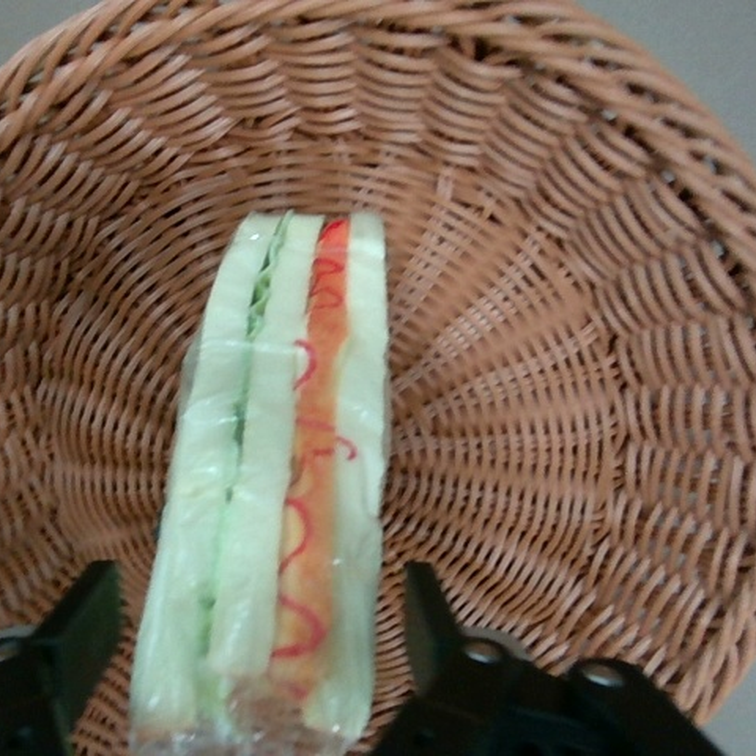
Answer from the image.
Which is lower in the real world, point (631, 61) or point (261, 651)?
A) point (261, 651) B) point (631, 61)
B
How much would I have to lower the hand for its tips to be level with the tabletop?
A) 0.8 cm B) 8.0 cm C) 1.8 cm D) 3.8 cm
B
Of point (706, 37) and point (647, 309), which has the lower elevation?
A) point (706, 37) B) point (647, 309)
A
